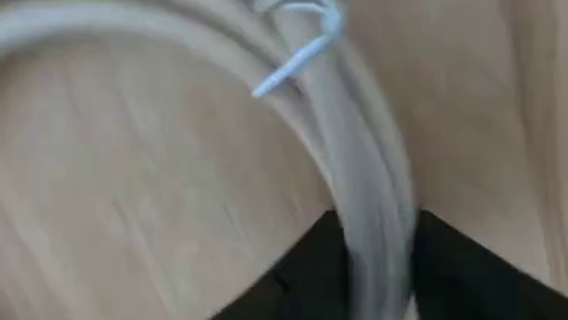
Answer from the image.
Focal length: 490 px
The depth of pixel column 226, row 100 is 10 cm.
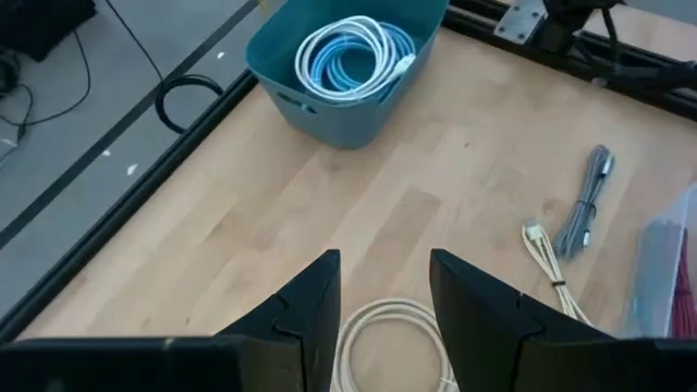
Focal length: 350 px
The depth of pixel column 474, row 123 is 51 cm.
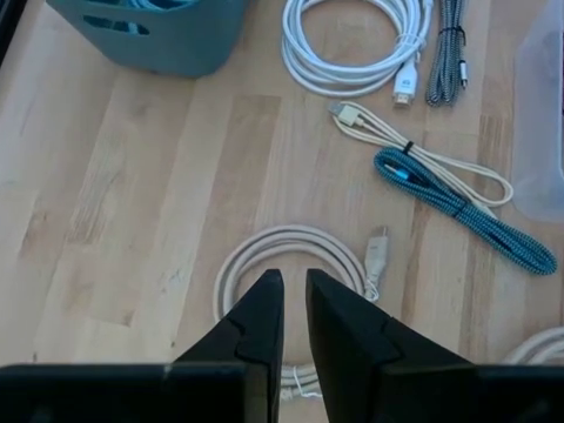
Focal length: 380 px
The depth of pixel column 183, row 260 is 35 cm.
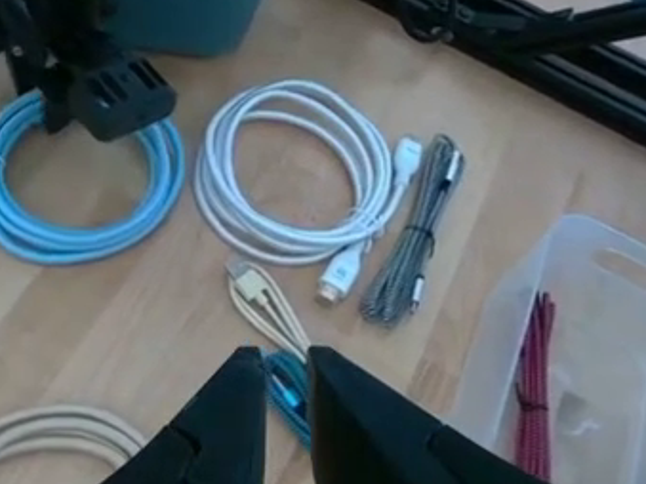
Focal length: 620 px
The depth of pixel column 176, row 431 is 7 cm.
